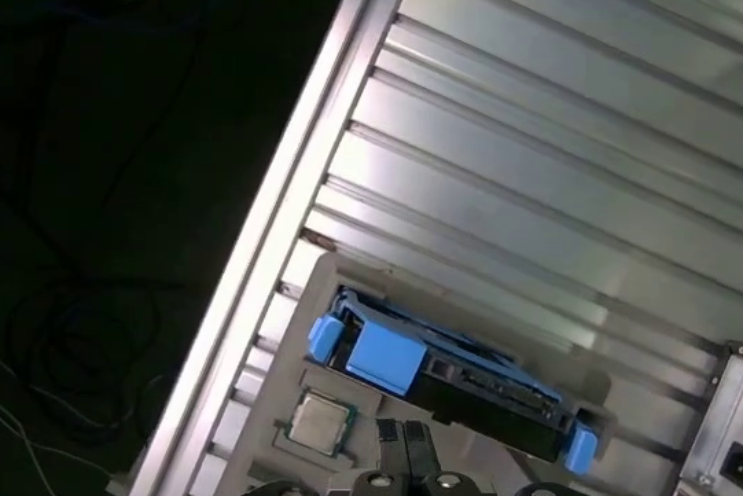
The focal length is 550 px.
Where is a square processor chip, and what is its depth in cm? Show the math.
Position in the image: (322, 421)
Endpoints: (295, 413), (343, 434)
Size in the image = √((343 − 295)² + (434 − 413)²) = 52 px
Actual size ≈ 3.4 cm
Depth = focal length × actual size / size in the image = 550 × 3.4 / 52 = 36.0 cm
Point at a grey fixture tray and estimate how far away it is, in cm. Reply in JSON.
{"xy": [294, 362], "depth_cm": 35.8}
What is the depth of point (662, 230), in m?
0.375
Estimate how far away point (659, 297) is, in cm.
37.5
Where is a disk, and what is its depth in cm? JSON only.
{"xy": [456, 373], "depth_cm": 21.5}
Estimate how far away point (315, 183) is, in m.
0.367
